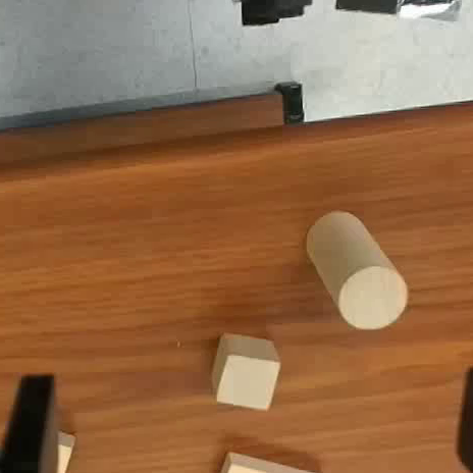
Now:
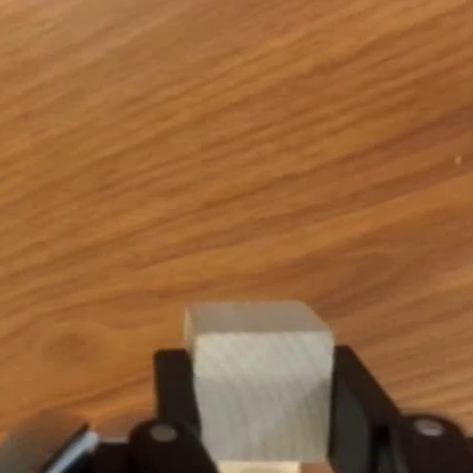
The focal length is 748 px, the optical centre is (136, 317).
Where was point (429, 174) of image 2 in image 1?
[163, 347]
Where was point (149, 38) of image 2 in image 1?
[33, 240]
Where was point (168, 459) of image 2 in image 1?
on the gripper
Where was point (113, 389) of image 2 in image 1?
out of view
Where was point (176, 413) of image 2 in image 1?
on the gripper
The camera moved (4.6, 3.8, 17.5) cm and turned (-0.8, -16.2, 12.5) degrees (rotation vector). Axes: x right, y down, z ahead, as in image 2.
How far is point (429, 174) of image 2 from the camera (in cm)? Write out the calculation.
Same point in image 1: (163, 347)
Lens distortion: small
Corrected for the turn = (163, 347) rotated by (0.8, 16.2, -12.5) degrees = (386, 307)
Parallax in y = 307 - 174 = 133 px
Pixels from centre = 307 - 317 = -10 px
Depth = (focal length × move down - pixels from centre × move ahead) / parallax = (748 × 3.8 - (-10) × 17.5) / 133 = (2842.4 - (-175)) / 133 = 3017.4 / 133 = 22.7 cm
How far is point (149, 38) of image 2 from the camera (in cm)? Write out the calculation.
Same point in image 1: (33, 240)
Lens distortion: small
Corrected for the turn = (33, 240) rotated by (0.8, 16.2, -12.5) degrees = (229, 231)
Parallax in y = 231 - 38 = 193 px
Pixels from centre = 231 - 317 = -86 px
Depth = (focal length × move down - pixels from centre × move ahead) / parallax = (748 × 3.8 - (-86) × 17.5) / 193 = (2842.4 - (-1505)) / 193 = 4347.4 / 193 = 22.5 cm
